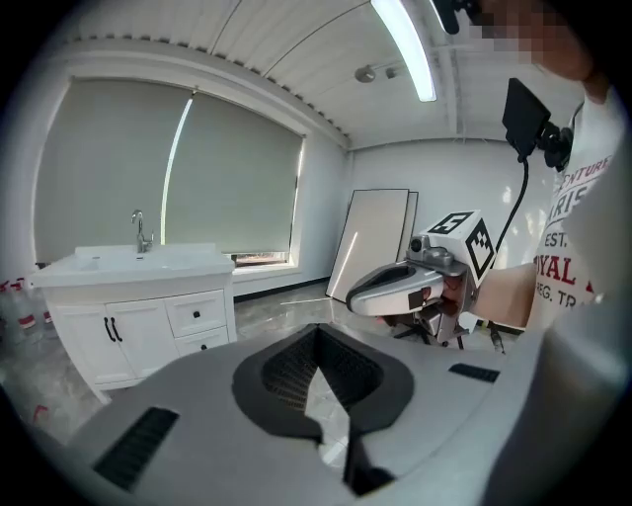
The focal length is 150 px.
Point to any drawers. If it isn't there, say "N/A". [198, 316]
